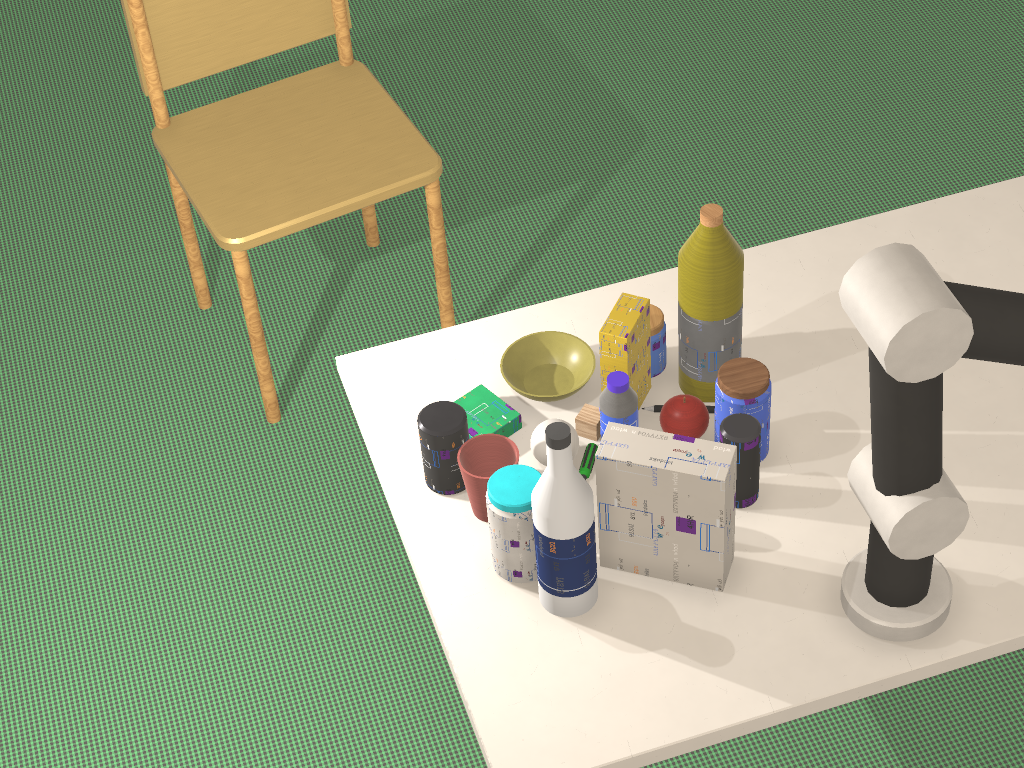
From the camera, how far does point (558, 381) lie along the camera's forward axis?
9.045 feet

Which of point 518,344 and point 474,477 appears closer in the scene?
point 474,477

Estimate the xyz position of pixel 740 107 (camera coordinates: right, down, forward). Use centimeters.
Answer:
(51.4, -62.2, 434.5)

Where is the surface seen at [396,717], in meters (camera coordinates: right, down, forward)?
(-0.192, 0.553, 3.204)

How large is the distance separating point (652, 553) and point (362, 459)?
1263 millimetres

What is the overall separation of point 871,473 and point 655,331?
497mm

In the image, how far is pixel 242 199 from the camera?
3477 mm

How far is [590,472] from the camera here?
2.620 metres

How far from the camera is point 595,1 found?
15.376ft

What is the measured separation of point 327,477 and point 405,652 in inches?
17.63

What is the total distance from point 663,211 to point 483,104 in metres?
0.568

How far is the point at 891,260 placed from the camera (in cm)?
207.2

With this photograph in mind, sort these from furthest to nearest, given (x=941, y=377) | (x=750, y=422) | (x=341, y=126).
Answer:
(x=341, y=126) > (x=750, y=422) > (x=941, y=377)

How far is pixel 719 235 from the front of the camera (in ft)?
8.323

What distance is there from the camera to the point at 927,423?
216.1 cm

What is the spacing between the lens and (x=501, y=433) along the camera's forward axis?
267.2 centimetres

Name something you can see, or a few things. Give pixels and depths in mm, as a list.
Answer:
- bowl (548,365): 2781 mm
- block (588,422): 2655 mm

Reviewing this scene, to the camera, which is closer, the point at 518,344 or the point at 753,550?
the point at 753,550
